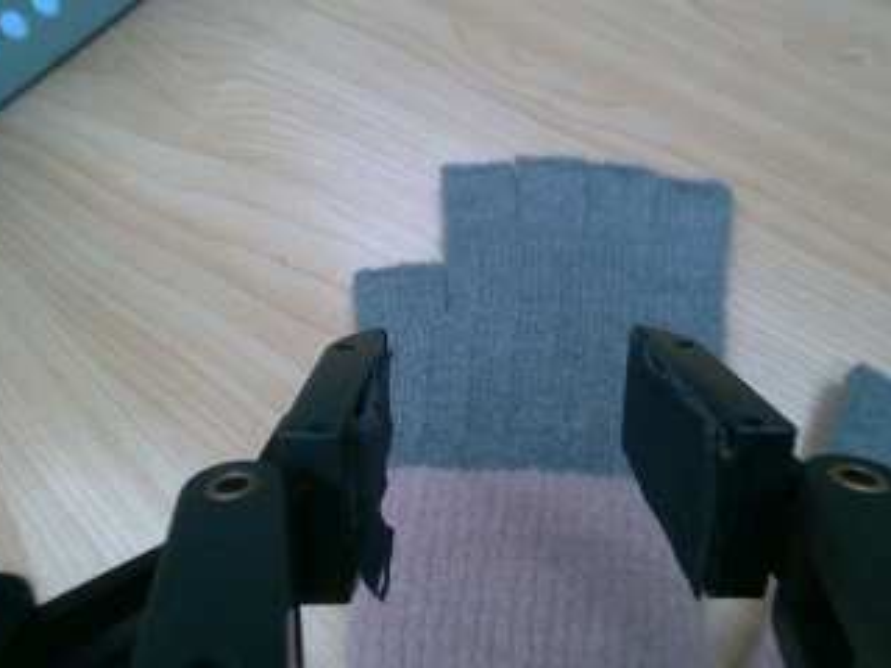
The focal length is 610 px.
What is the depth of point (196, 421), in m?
0.179
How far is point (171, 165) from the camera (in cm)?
22.4
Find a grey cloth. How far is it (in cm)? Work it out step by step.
Position in the image: (588, 243)
Edge pixels: (356, 306), (721, 323)
Apparent span = sqrt((721 - 356)^2 + (323 - 306)^2) = 365 px
Physical span ≈ 11.0 cm
Distance from the camera = focal length * physical span / apparent span = 610 * 11.0 / 365 = 18.4 cm
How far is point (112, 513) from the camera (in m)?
0.169
